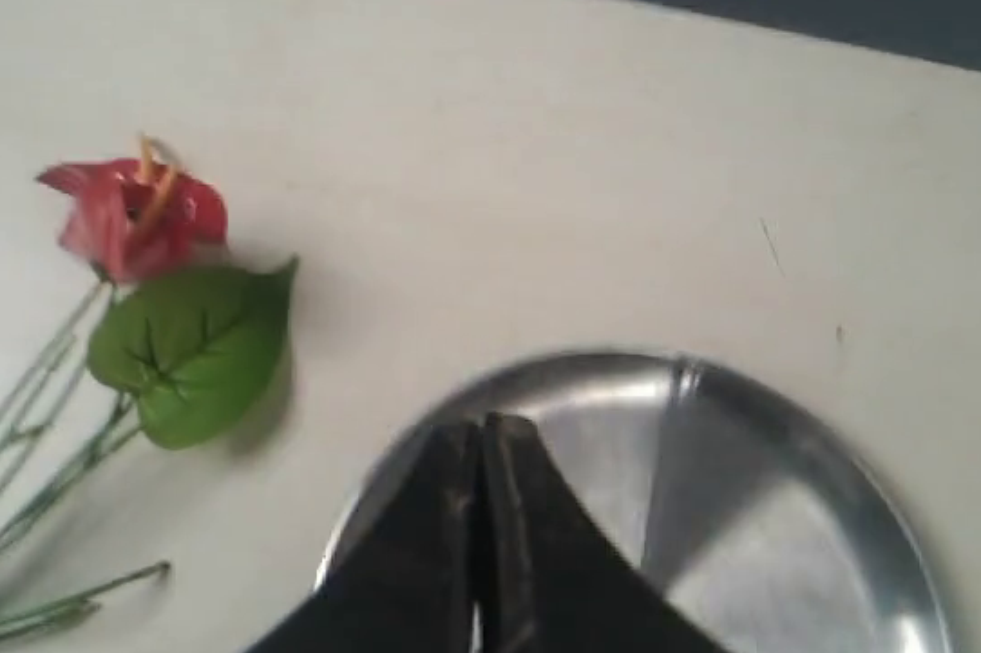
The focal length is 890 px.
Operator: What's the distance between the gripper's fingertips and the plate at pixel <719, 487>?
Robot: 304 mm
